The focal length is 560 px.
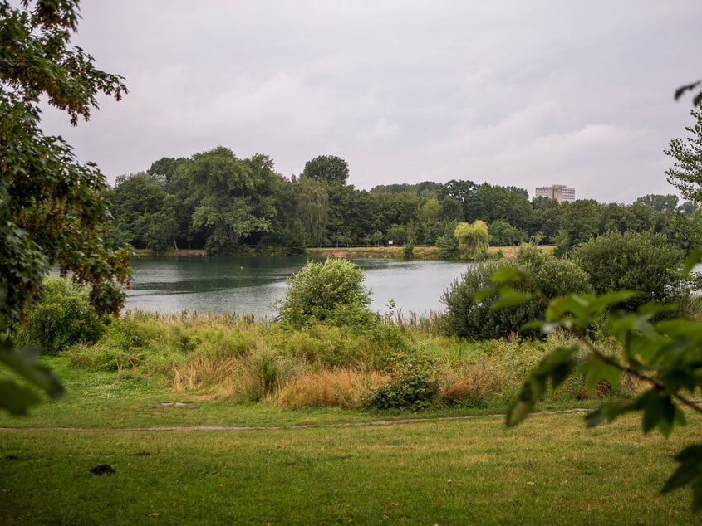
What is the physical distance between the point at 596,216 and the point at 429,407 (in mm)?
68986

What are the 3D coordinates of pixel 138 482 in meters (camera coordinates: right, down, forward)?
(-2.36, 2.44, 6.30)

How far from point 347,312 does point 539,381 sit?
53.9 ft

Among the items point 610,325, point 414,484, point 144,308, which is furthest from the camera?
point 144,308

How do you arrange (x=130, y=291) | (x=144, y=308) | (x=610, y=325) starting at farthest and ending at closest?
(x=130, y=291) → (x=144, y=308) → (x=610, y=325)

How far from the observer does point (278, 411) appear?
40.5ft

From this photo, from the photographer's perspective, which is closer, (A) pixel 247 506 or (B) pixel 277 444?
(A) pixel 247 506

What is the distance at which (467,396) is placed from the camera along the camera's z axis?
1243 cm

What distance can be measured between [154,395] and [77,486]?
333 inches

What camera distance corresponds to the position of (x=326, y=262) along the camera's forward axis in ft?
68.5

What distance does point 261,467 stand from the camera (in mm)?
7058

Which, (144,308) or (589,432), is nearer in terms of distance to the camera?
(589,432)

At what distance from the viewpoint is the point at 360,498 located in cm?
581

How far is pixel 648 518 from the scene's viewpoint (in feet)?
16.9

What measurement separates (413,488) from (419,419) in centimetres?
531

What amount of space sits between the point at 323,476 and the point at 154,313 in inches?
831

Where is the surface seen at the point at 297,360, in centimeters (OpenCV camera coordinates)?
(-137, 252, 1454)

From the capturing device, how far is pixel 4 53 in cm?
611

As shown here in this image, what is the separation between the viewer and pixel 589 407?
37.2ft

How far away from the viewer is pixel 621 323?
4.35ft

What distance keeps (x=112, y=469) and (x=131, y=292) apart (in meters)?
38.1

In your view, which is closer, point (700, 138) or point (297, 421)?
point (297, 421)

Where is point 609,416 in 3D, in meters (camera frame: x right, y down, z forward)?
(0.59, 0.35, 1.28)
